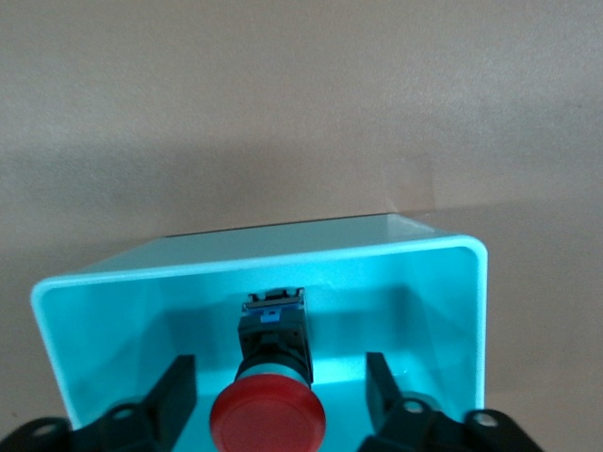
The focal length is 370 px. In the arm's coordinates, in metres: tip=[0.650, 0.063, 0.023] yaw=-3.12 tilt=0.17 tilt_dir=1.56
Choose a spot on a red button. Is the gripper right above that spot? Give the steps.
Red button: pixel (268, 425)
Where the gripper would land: (285, 330)
Offset right in the image ≈ -0.001 m
Offset up in the image ≈ 0.014 m (measured parallel to the ground, though from here the point appears below the landing spot)
Image right, in the arm's axes = (cos(yaw), sin(yaw)) = (cos(-3.12), sin(-3.12)) = (-1.000, -0.022)
Image up, in the arm's axes = (-sin(yaw), cos(yaw)) = (0.022, -1.000)
Move = offset right × image right + offset up × image up = -0.001 × (-1.000, -0.022) + 0.014 × (0.022, -1.000) = (0.001, -0.014) m
Target = tip + move = (0.650, 0.063) + (0.001, -0.014) = (0.651, 0.049) m
Distance to move = √(0.001² + (-0.014)²) = 0.014 m
Lined up (within 0.02 m)? 0.014 < 0.02, so yes
